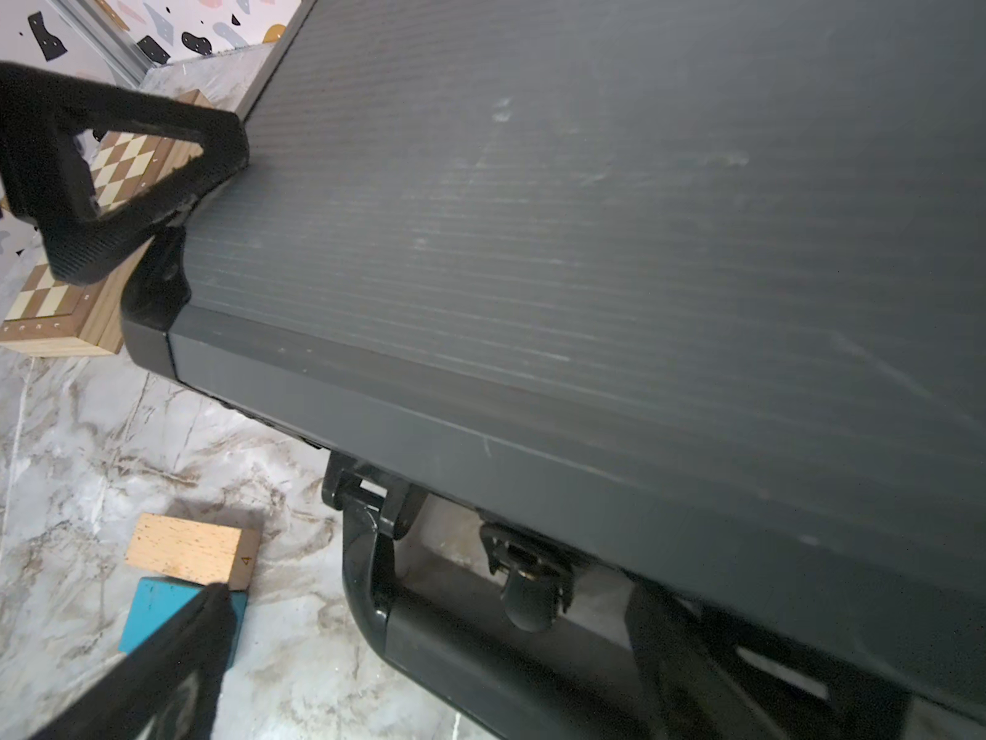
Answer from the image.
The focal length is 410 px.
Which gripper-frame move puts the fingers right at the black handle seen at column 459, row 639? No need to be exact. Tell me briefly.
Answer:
Go 0 inches to the right, 2 inches down and 1 inch forward.
